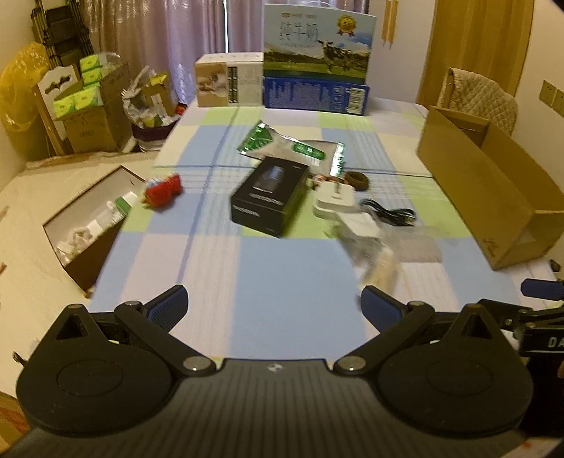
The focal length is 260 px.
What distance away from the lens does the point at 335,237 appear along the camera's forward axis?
0.366 metres

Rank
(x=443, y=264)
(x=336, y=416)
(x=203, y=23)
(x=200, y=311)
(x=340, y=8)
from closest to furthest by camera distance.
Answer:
(x=336, y=416), (x=200, y=311), (x=443, y=264), (x=340, y=8), (x=203, y=23)

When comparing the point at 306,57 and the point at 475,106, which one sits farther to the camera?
the point at 475,106

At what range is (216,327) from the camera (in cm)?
26.7

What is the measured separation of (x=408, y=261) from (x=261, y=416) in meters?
0.347

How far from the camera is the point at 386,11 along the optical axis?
84.4 cm

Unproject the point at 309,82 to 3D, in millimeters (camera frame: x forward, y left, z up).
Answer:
(602, -73, 374)

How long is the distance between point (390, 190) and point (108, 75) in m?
1.226

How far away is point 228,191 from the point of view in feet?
1.393

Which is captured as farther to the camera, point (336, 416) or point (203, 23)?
point (203, 23)

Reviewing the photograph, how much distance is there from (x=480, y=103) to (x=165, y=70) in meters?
1.764

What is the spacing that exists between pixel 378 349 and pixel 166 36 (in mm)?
1850

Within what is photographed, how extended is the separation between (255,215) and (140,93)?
107.3 centimetres

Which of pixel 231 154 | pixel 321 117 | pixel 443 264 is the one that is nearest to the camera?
pixel 443 264

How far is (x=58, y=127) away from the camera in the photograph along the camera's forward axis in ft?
2.852

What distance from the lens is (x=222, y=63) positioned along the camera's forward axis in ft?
1.856

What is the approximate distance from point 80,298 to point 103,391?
70.2 cm

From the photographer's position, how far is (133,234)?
34.9 centimetres

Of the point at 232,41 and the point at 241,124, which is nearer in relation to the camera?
the point at 241,124

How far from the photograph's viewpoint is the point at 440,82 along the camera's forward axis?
2.360 ft

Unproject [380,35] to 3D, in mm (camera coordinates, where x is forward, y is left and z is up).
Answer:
(986, -496, 957)

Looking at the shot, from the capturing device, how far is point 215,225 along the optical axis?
372mm

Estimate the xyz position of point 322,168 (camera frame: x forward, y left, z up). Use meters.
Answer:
(0.452, -0.070, 0.106)
